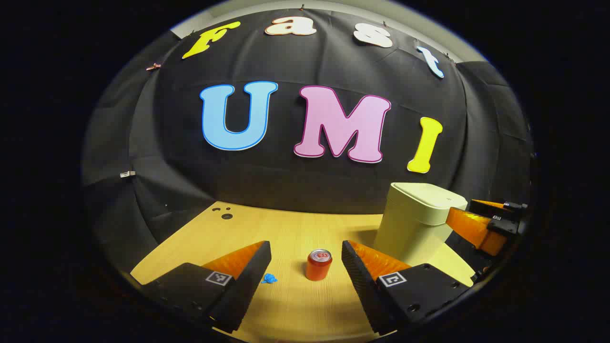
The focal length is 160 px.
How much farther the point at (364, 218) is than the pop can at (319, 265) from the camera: 0.379 m.
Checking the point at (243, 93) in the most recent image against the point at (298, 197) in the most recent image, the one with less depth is the point at (243, 93) in the most recent image.
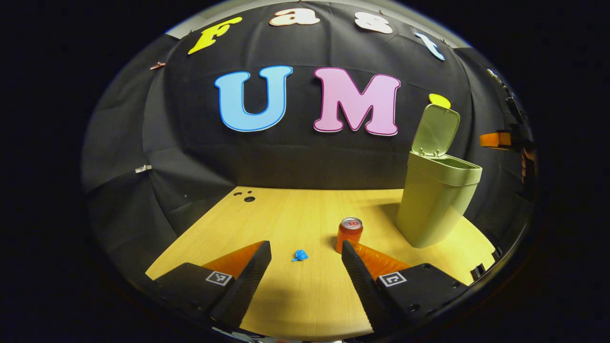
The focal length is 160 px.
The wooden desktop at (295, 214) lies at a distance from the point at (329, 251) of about 0.217 m.
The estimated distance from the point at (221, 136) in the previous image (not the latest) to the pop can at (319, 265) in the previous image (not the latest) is 0.600 m.
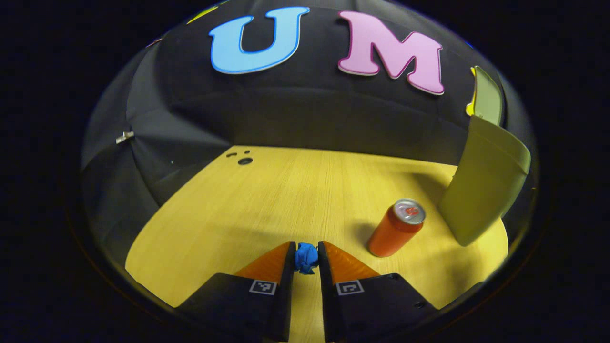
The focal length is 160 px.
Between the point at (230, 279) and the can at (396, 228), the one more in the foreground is the point at (230, 279).
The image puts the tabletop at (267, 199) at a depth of 0.336 m.
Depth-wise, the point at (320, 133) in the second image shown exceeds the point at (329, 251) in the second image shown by 0.213 m.
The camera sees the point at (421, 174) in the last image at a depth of 0.428 m.
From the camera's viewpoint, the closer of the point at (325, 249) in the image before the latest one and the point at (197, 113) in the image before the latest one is the point at (325, 249) in the image before the latest one.
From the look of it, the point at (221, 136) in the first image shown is 0.524 m from the camera.
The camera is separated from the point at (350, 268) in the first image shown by 0.109 m.
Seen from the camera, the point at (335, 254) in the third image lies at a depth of 0.115 m.
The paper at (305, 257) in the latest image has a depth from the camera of 0.116 m.
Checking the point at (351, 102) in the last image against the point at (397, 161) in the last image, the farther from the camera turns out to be the point at (397, 161) in the last image.
